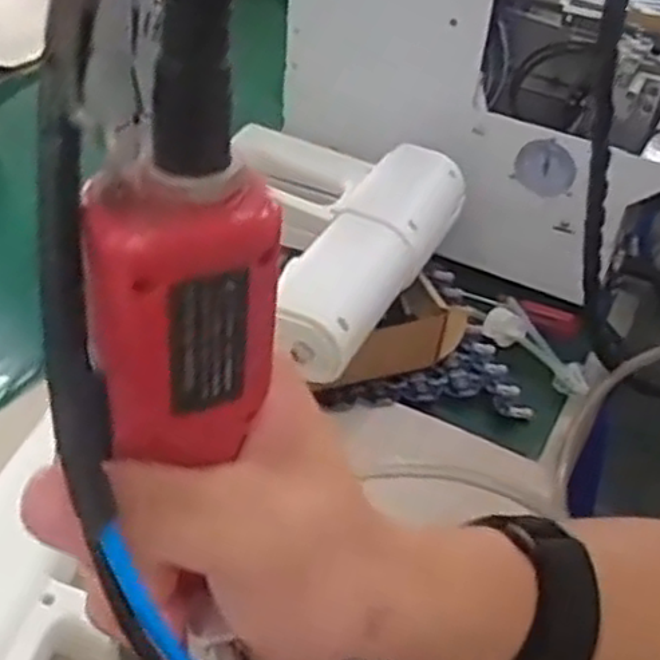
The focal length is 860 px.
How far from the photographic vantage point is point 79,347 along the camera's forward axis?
0.181m

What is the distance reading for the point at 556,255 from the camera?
0.694 m

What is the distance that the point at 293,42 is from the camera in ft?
2.280

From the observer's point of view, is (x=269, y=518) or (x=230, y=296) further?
(x=269, y=518)

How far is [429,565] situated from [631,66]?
0.488 m

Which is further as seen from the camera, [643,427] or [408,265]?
[643,427]

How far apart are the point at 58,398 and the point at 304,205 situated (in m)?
0.442

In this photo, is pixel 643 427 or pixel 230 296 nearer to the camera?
pixel 230 296

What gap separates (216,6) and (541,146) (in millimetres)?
523

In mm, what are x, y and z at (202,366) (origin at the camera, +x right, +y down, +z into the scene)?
(-28, 8, 190)

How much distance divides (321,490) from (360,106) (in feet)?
1.722

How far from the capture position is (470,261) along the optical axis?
73.1 centimetres

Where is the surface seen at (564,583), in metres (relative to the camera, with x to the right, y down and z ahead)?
(0.076, 0.081, 0.284)

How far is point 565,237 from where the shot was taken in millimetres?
682

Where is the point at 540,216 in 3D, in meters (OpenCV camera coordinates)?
(0.167, -0.091, 0.679)

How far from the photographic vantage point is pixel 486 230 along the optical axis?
2.321 ft

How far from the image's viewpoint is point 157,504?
19.6 cm

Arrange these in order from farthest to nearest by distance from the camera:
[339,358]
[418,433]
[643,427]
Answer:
[643,427] → [418,433] → [339,358]

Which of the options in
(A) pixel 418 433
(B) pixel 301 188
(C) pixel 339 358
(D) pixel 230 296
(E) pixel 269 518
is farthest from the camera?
(B) pixel 301 188

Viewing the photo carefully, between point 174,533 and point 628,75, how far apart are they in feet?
1.814

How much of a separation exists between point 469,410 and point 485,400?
0.050 feet

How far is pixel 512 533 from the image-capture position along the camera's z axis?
0.946 ft

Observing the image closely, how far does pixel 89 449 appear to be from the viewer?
0.183 metres
